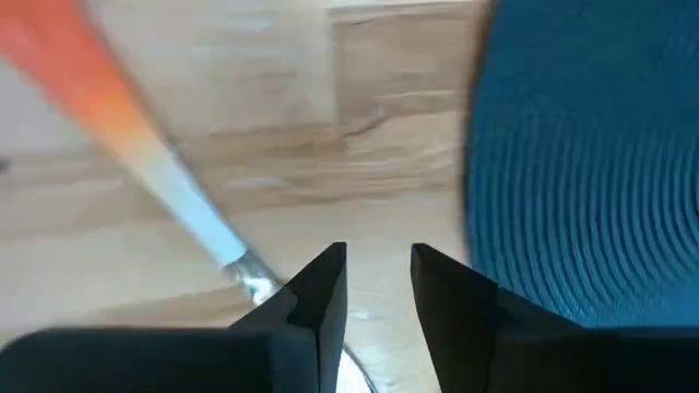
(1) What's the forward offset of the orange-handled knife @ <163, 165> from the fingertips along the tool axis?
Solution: 1.3 cm
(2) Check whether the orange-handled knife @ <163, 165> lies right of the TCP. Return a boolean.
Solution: false
